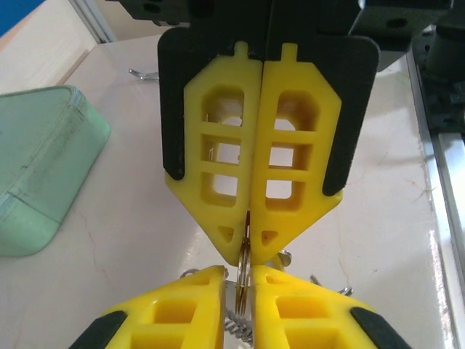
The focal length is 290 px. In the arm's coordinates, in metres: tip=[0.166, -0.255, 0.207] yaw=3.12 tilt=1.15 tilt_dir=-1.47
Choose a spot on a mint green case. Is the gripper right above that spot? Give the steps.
Mint green case: pixel (54, 134)
Going straight down, the gripper lands at: (237, 280)
Offset right in the image ≈ -0.290 m
Offset up in the image ≈ 0.258 m
Image right, in the arm's axes = (cos(yaw), sin(yaw)) = (cos(3.12), sin(3.12)) = (-1.000, 0.022)
Image up, in the arm's axes = (-sin(yaw), cos(yaw)) = (-0.022, -1.000)
Move = offset right × image right + offset up × image up = -0.290 × (-1.000, 0.022) + 0.258 × (-0.022, -1.000) = (0.284, -0.264) m
Target = tip + move = (0.166, -0.255) + (0.284, -0.264) = (0.450, -0.519) m
Length of the move = √(0.284² + (-0.264)²) = 0.388 m
Lined up (within 0.02 m)? 0.388 ≥ 0.02, so no
